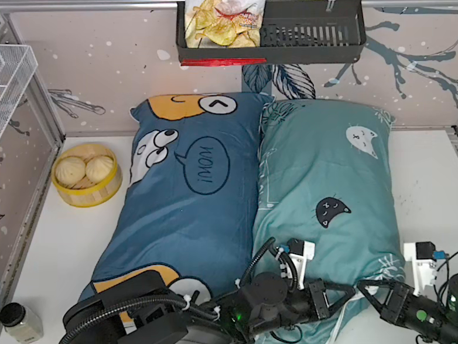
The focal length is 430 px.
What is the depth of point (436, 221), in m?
1.052
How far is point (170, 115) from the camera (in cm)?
105.6
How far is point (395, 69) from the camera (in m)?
1.135
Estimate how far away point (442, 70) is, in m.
1.132
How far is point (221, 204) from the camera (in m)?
0.914
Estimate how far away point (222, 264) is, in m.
0.834
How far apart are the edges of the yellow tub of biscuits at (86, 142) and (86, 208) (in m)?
0.185
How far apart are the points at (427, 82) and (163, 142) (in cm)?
72.9
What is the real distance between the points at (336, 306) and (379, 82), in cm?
66.5
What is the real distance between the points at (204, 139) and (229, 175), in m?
0.121
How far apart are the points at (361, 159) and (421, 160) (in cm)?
31.8
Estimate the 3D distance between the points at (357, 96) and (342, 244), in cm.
52.7
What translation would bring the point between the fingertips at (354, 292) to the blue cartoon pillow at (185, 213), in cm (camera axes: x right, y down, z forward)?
-32.3, -13.1, 11.5
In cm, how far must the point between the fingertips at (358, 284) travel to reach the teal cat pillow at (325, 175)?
24.1
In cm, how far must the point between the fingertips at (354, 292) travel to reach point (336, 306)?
5.3
